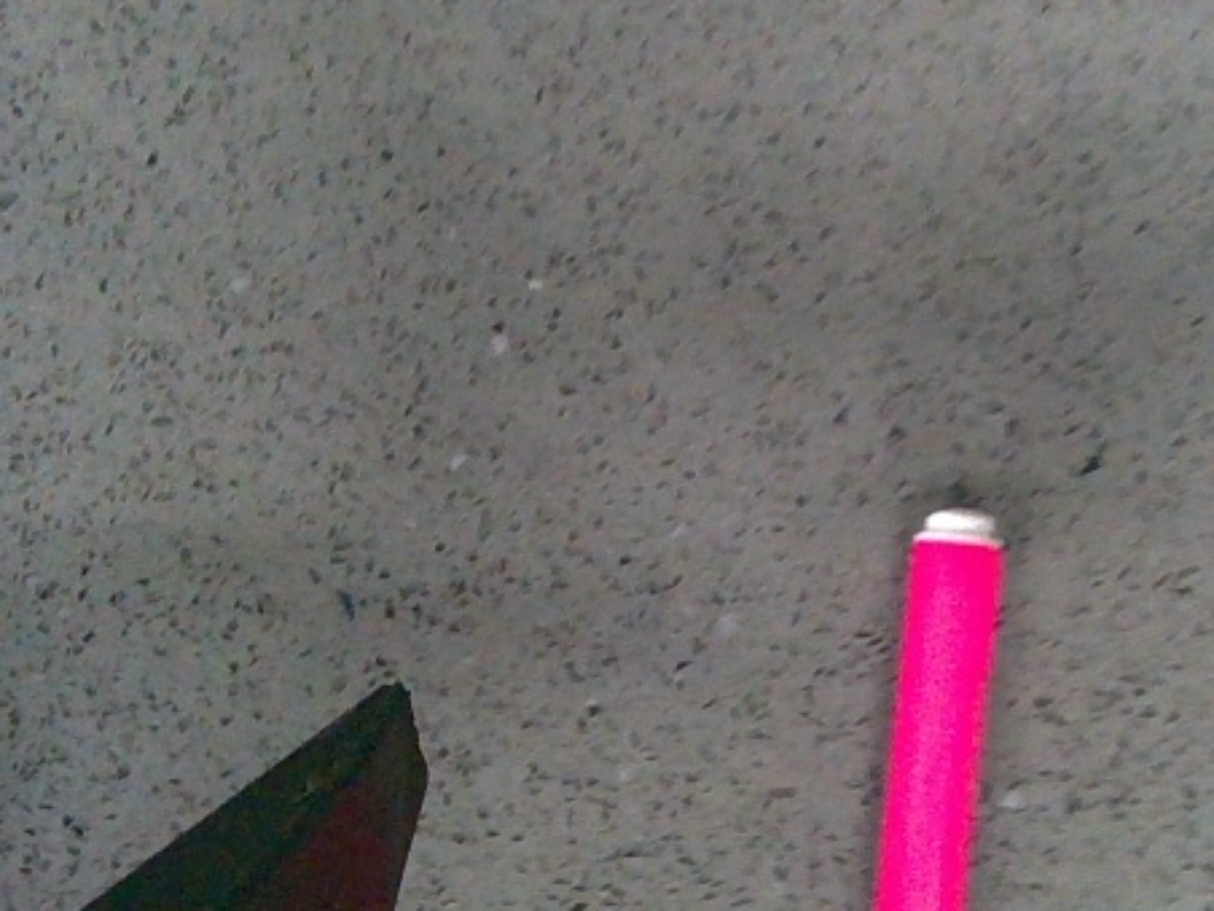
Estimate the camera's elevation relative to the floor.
Approx. 18.9 cm.
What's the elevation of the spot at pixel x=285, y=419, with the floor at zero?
Approx. 0.0 cm.
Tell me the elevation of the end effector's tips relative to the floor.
Approx. 8.7 cm.
